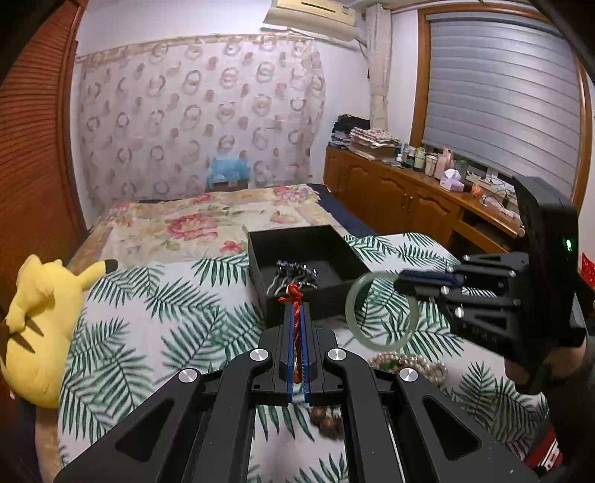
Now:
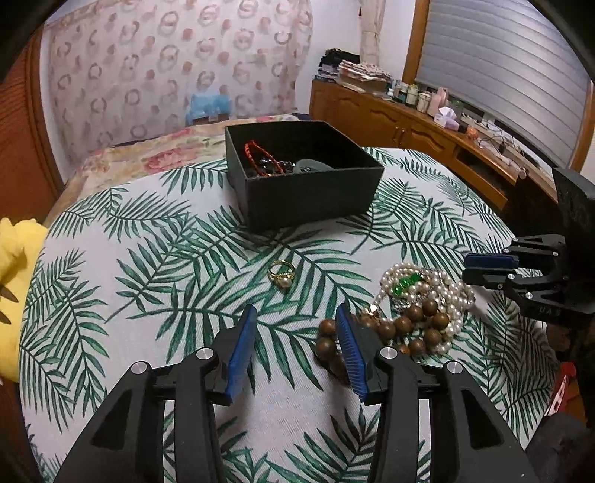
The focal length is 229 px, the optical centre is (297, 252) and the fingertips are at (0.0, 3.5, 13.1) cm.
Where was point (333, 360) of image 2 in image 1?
[322, 423]
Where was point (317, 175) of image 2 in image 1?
[319, 292]
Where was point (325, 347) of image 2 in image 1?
[318, 414]
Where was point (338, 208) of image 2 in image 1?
[337, 309]
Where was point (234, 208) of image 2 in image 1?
[255, 304]
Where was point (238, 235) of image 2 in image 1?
[259, 329]
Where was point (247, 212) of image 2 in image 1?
[266, 312]
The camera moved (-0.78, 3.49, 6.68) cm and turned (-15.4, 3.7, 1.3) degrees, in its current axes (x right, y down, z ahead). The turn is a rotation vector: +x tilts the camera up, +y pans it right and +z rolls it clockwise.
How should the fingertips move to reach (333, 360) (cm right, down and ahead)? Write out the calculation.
In image 1: (322, 423)
Lens distortion: too large to triangulate
Depth by eye ≈ 12.8 cm
Right of the camera ≈ 2.2 cm
Down from the camera ≈ 6.6 cm
Offset = (right, down, depth) − fingertips = (2.2, 6.6, 12.8) − (0.0, 3.5, 13.1) = (2.2, 3.1, -0.3) cm
Between the fingers? no
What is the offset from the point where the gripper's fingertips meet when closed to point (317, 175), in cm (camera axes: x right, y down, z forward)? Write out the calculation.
In image 1: (319, 292)
Lens distortion: small
With the camera's turn undone = (319, 292) rotated by (15.4, -3.7, -1.3) degrees = (304, 230)
Shift in y = 230 − 175 = 55 px
Pixels from centre = 230 − 252 = -22 px
Depth = (focal length × move down − pixels from centre × move ahead) / shift = (229 × 3.49 − (-22) × 6.68) / 55 = (799.21 − (-146.96)) / 55 = 946.17 / 55 = 17.2 cm
Right of the camera ≈ 1.6 cm
Down from the camera ≈ -6.0 cm
Offset = (right, down, depth) − fingertips = (1.6, -6.0, 17.2) − (0.0, 3.5, 13.1) = (1.6, -9.5, 4.1) cm
Between the fingers? no
